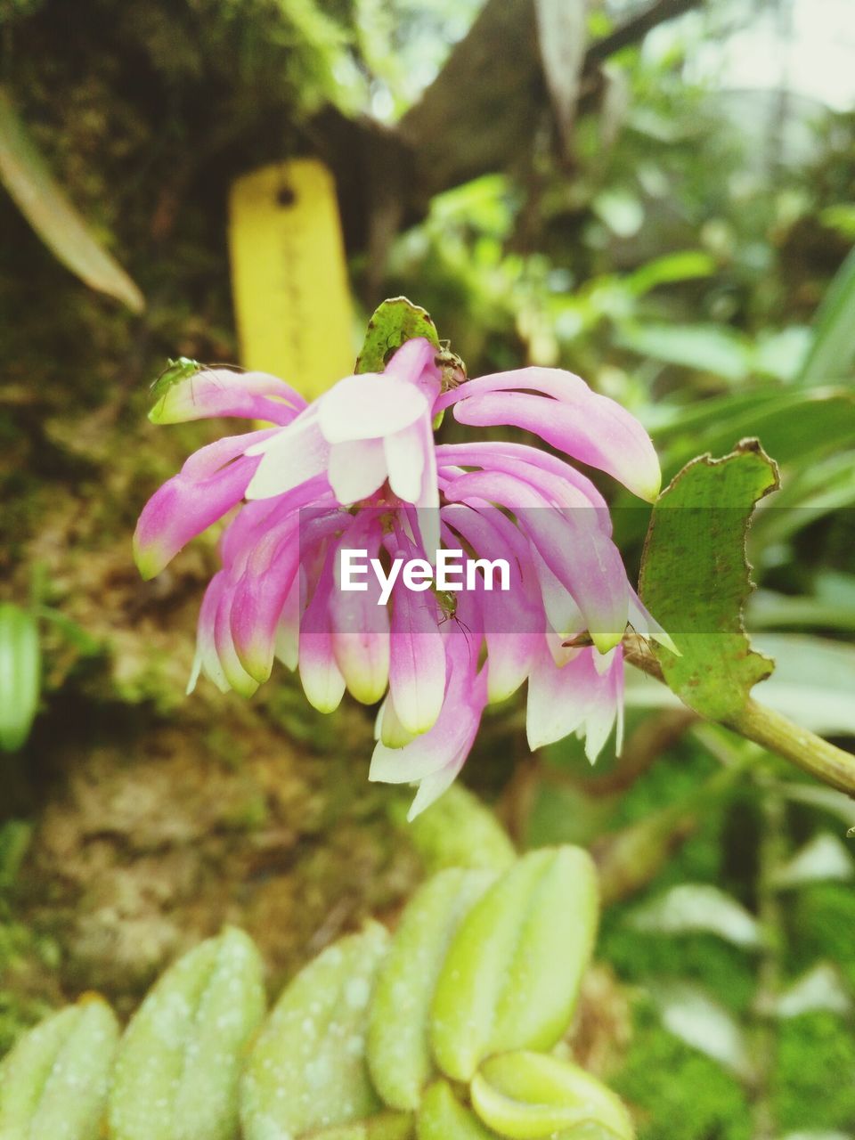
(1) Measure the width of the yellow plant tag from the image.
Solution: 22 mm
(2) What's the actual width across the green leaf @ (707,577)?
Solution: 13 mm
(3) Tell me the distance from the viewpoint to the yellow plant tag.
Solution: 194 mm
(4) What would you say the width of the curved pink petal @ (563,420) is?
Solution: 8 mm
